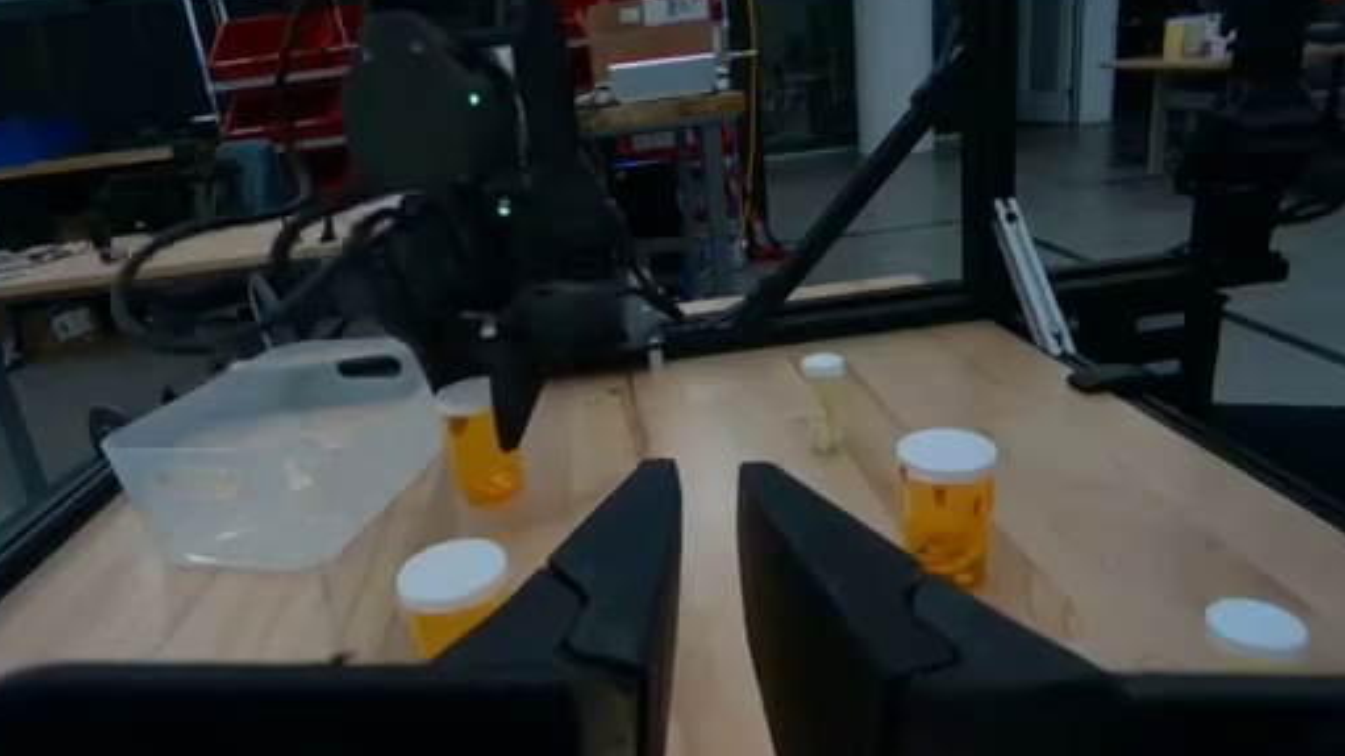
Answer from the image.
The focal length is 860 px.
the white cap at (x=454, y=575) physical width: 46 millimeters
